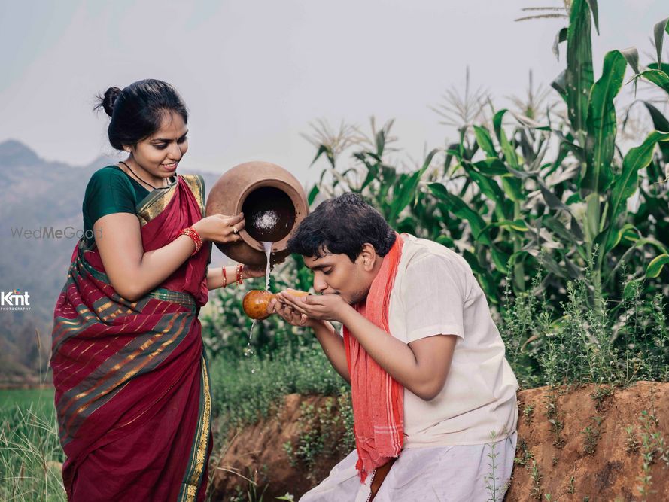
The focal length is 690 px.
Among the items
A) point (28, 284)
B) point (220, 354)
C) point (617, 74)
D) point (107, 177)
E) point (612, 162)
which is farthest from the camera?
point (28, 284)

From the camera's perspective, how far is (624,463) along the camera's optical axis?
2175 mm

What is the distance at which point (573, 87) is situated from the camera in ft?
11.2

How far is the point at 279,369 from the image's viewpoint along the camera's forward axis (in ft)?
14.9

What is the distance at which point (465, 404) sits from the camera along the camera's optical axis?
1955 millimetres

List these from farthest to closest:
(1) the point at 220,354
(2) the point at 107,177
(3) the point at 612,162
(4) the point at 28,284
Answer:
(4) the point at 28,284 > (1) the point at 220,354 > (3) the point at 612,162 > (2) the point at 107,177

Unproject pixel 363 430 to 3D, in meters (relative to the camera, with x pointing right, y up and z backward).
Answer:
(0.09, -0.54, -2.06)

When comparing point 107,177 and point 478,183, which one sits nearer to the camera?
point 107,177

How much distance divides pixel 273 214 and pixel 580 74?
5.88 ft

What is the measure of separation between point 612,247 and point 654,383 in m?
1.13

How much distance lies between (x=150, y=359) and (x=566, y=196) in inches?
113

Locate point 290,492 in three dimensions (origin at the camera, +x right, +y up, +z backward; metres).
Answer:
(-0.24, -1.33, -3.78)

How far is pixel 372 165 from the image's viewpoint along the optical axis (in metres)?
4.52

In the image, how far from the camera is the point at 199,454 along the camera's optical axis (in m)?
2.36

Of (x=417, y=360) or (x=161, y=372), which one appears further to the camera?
(x=161, y=372)

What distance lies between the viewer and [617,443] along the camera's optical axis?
7.37ft

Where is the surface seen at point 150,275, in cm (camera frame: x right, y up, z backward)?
(-58, -8, -216)

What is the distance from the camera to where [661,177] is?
3.77 m

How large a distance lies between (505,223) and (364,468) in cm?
194

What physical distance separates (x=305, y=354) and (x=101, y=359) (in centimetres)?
246

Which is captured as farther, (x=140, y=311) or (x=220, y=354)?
(x=220, y=354)

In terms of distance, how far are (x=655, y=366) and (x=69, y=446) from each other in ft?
7.67

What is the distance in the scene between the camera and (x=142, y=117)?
2.21m
